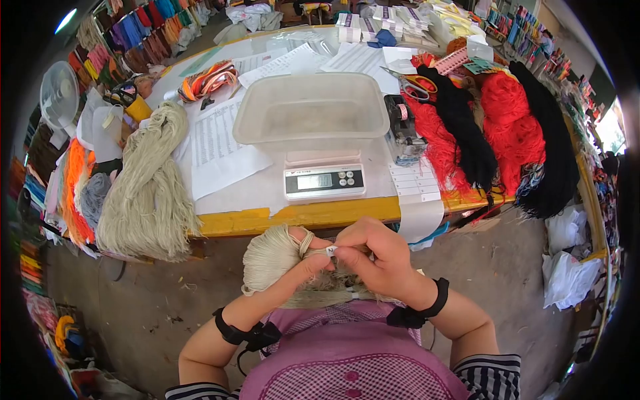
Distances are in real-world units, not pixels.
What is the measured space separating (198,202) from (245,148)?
165 millimetres

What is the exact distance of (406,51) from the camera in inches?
20.53

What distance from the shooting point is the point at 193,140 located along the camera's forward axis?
468mm

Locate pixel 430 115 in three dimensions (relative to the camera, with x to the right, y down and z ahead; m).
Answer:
(0.287, -0.224, 0.449)

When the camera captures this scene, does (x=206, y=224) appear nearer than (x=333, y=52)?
Yes

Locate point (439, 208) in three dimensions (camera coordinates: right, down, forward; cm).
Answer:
(25.1, 1.6, 38.1)

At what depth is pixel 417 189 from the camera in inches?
14.90

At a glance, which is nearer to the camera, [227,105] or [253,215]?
[253,215]

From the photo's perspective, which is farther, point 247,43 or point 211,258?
point 211,258

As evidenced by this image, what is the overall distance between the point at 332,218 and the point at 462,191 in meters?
0.301

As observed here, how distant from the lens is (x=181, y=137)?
46.0 centimetres

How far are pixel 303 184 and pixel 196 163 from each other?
29.0 cm

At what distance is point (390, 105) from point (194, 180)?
477mm

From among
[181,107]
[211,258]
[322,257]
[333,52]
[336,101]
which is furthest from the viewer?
[211,258]

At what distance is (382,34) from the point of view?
59.9 centimetres

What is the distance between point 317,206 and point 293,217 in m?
0.049

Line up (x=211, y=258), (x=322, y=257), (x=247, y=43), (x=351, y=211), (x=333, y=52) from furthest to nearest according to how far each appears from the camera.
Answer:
(x=211, y=258) > (x=247, y=43) > (x=333, y=52) > (x=351, y=211) > (x=322, y=257)

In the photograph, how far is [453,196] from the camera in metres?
0.377

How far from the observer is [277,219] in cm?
38.0

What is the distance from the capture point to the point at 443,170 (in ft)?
1.320

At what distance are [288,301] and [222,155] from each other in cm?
38.6

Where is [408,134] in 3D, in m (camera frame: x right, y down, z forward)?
(0.186, -0.140, 0.391)

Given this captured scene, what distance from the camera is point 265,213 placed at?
1.261ft
